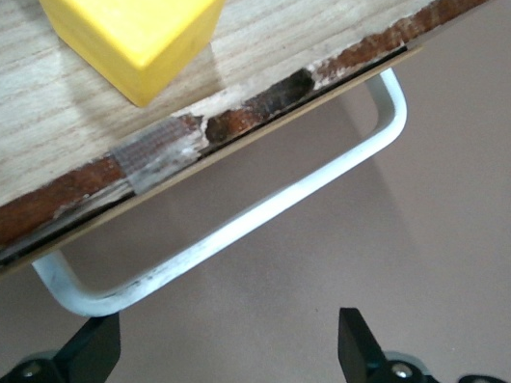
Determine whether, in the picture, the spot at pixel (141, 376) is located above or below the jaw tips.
Below.
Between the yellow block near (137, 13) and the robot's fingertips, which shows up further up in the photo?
The yellow block near (137, 13).
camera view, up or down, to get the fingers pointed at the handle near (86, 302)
Up.
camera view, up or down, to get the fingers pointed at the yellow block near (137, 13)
Up.
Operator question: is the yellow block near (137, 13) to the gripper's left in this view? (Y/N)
Y.
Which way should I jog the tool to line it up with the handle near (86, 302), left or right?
Left.
